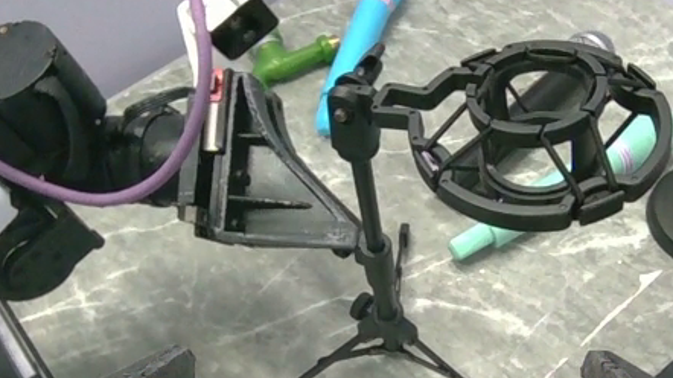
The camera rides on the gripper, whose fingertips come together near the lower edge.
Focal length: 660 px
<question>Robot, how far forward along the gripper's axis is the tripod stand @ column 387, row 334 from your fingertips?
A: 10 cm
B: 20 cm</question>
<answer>B: 20 cm</answer>
